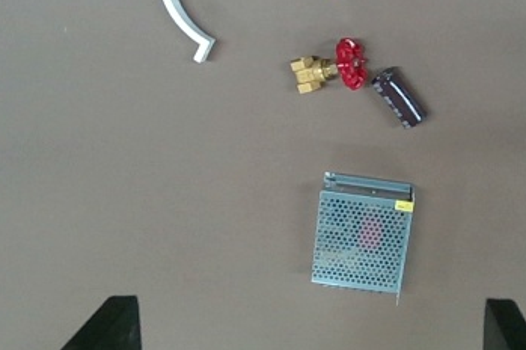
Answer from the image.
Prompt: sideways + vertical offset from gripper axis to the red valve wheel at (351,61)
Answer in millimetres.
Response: Go 13 mm right and 73 mm up.

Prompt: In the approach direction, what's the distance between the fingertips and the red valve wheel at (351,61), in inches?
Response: 16.4 in or so.

